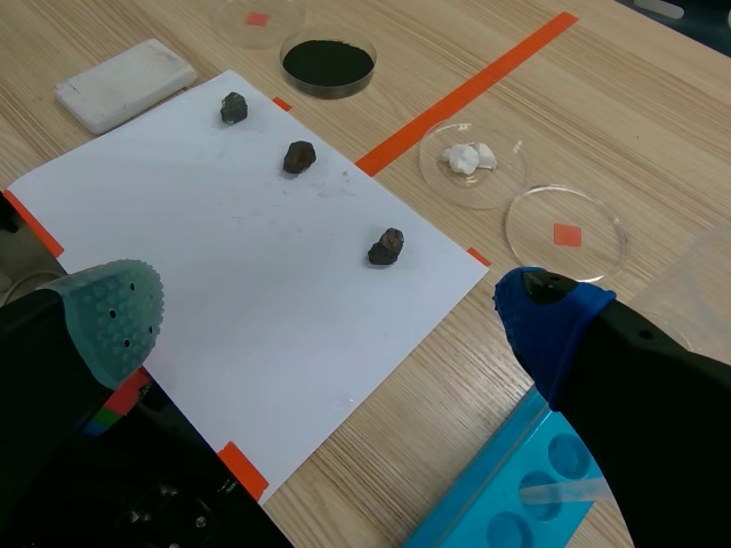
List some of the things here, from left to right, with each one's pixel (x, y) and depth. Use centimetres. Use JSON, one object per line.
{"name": "white rectangular block", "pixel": [112, 93], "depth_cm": 36.8}
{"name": "dark rock", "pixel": [234, 106], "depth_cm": 36.3}
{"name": "white paper sheet", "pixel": [295, 282], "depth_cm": 30.8}
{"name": "dark rock", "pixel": [300, 155], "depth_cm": 34.4}
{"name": "clear plastic container", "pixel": [311, 33], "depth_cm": 43.9}
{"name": "dark green powder", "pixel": [326, 63], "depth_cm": 41.7}
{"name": "clear petri dish", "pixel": [337, 78], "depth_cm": 40.7}
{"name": "dark rock", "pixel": [386, 251], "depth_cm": 30.7}
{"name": "white chunk", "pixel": [464, 159], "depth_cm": 35.4}
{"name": "clear petri dish", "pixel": [486, 188], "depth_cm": 35.8}
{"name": "white chunk", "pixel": [487, 159], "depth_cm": 36.0}
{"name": "clear petri dish", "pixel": [559, 228], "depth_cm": 34.4}
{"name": "clear plastic tube", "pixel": [577, 492], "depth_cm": 22.1}

